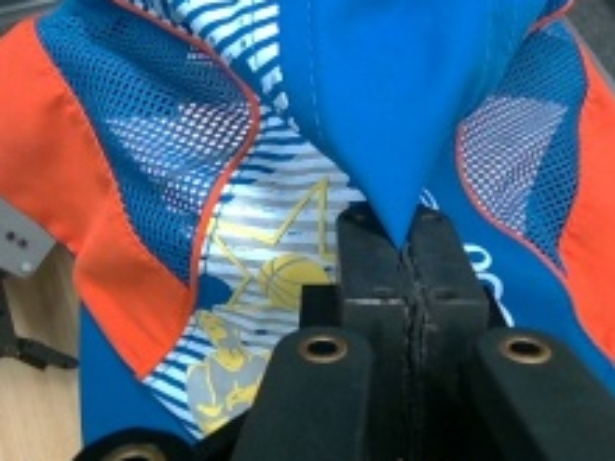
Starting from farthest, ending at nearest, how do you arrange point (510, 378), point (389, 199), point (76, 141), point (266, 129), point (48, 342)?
1. point (48, 342)
2. point (76, 141)
3. point (266, 129)
4. point (389, 199)
5. point (510, 378)

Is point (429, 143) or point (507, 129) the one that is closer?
point (429, 143)

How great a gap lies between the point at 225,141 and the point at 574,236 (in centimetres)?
8.0

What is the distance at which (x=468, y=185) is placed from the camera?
0.130 meters

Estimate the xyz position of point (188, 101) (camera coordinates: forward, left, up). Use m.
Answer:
(0.127, 0.025, 0.027)

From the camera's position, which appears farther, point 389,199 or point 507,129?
point 507,129

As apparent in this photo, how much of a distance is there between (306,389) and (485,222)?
0.252 feet

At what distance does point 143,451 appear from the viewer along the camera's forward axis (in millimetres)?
60

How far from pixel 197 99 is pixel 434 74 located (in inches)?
1.93

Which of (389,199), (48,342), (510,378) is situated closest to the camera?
(510,378)

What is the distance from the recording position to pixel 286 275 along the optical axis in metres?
0.123

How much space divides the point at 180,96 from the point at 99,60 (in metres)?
0.021

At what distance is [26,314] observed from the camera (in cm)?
43.0

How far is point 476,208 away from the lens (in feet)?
0.424

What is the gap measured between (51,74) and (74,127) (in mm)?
13

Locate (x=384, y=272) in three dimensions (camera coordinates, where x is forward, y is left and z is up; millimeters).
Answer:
(87, -11, -6)

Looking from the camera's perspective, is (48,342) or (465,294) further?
(48,342)

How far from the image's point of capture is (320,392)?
2.51 inches

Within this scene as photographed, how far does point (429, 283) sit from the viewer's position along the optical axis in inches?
3.25

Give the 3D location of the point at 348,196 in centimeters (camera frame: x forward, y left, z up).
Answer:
(11.8, -0.8, 0.7)

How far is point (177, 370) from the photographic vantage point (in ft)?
0.453

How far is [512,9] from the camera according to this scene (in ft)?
0.390

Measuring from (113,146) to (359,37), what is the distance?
0.196 feet
